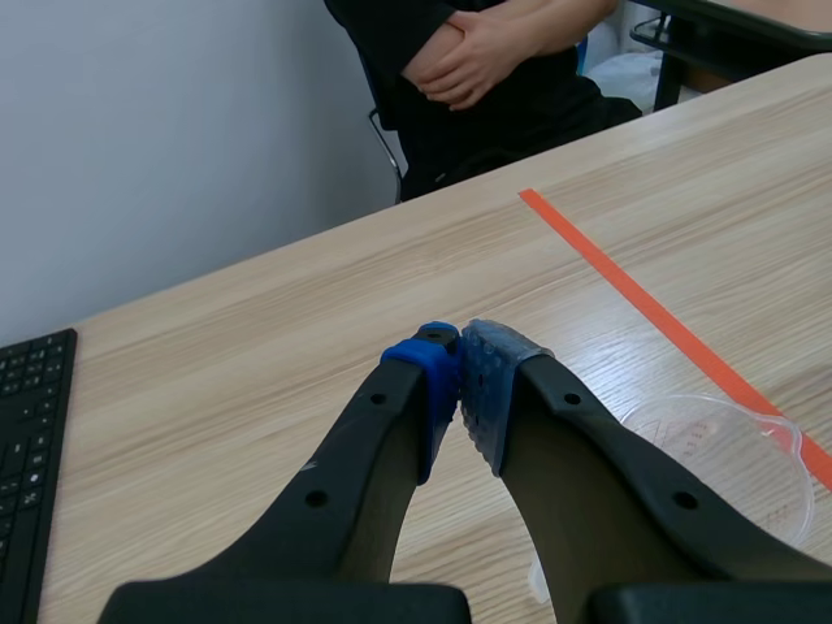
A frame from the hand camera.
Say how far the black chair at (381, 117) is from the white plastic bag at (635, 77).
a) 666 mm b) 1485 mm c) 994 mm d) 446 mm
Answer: b
